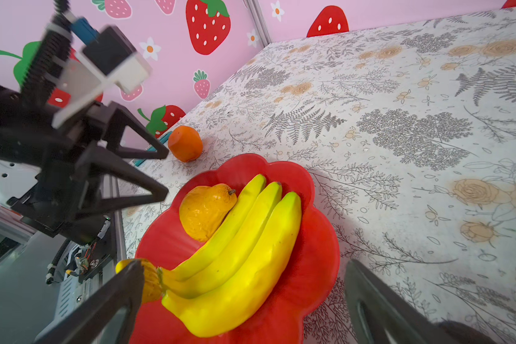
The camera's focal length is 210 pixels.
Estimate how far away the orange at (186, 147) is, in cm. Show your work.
Physical size ≈ 7.4 cm
Endpoints: (176, 128), (193, 159)
Apparent size = √((193 - 176)² + (159 - 128)²) = 35 px
Depth = focal length · physical size / apparent size = 210 · 7.4 / 35 = 44.4 cm
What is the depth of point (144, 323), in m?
0.220
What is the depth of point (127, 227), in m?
0.424
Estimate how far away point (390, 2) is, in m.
0.475
